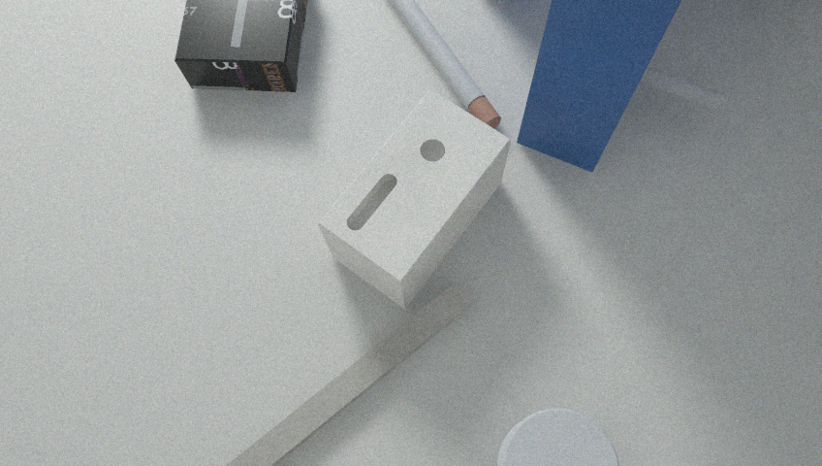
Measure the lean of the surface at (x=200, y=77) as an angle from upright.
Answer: Approximately 0 deg.
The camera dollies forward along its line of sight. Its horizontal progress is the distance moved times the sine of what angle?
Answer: Approximately 20 deg.
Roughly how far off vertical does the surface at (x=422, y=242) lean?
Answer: Approximately 89 deg.
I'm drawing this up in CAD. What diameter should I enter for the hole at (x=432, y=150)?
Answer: Approximately 0.009 metres.
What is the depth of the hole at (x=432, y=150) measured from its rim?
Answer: Approximately 0.005 metres.
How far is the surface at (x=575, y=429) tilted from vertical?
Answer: Approximately 90 deg.
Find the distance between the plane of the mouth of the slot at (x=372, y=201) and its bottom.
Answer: Approximately 0.007 metres.
